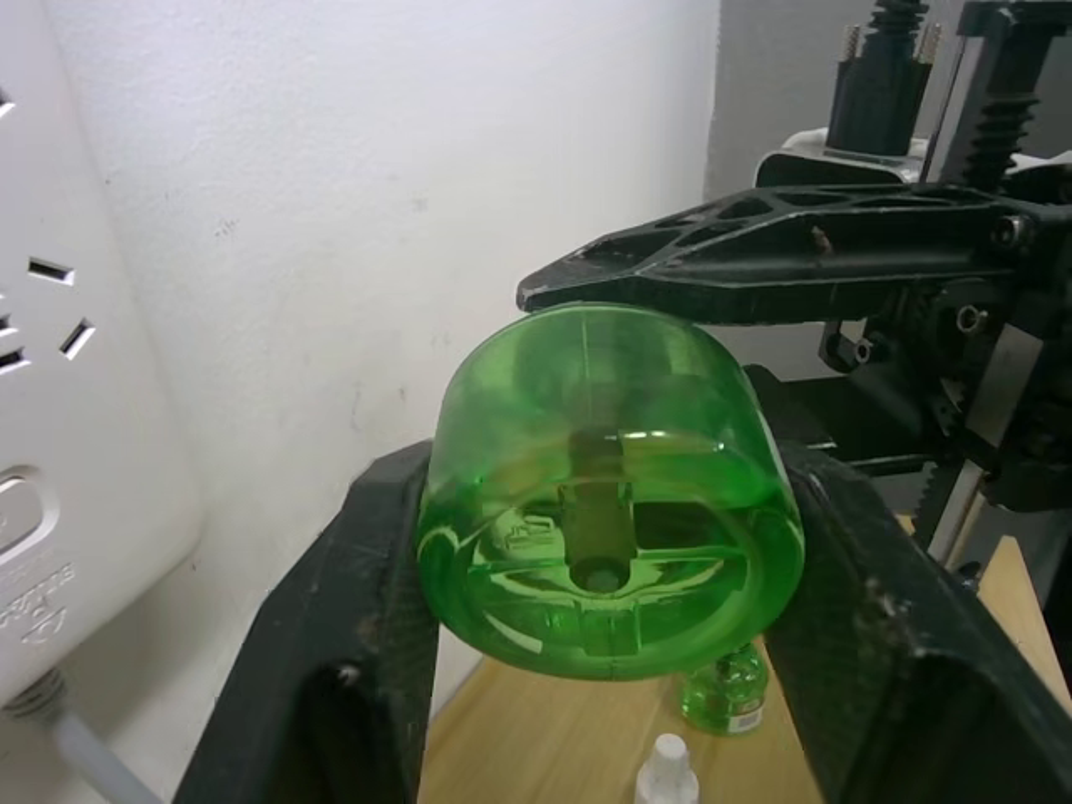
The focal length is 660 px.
Where along the depth axis is the white cap located at <667, 779>, counting from the camera? (in cm) Return JSON.
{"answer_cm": 25.7}
Before the grasp: does the green bottle located at <608, 528> fit within a 8 cm grip aperture? Return JSON.
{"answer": true}
